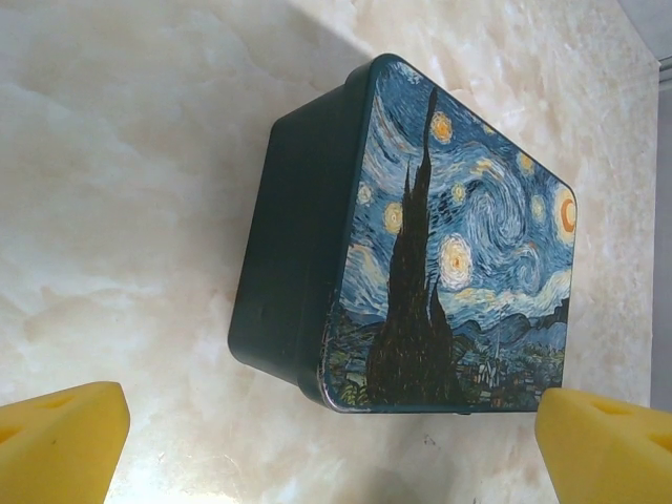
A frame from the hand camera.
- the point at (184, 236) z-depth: 176 millimetres
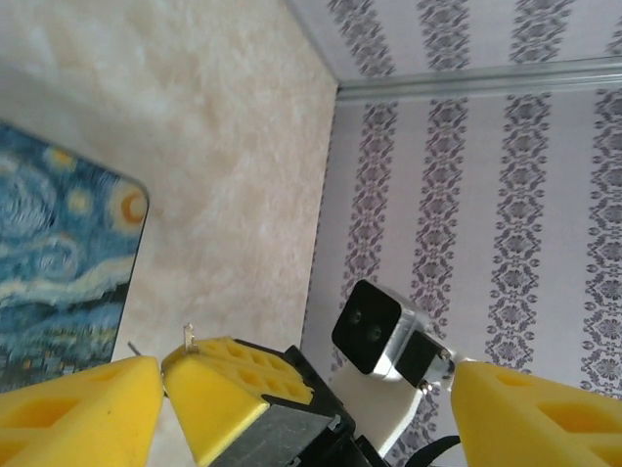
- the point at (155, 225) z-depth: 362 millimetres
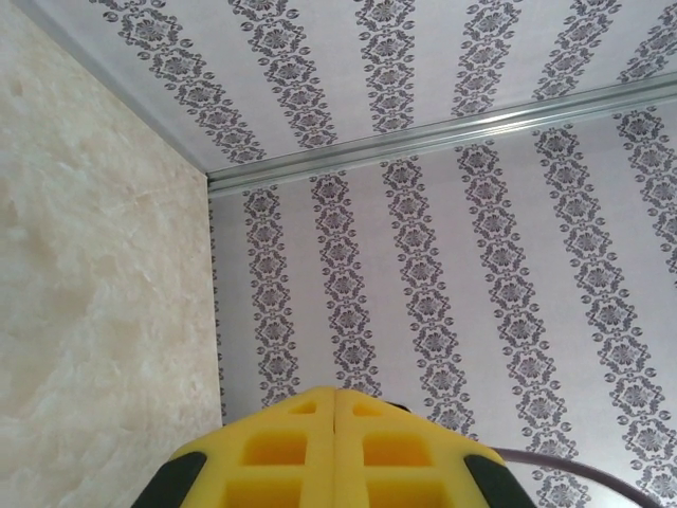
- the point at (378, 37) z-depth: 532 millimetres
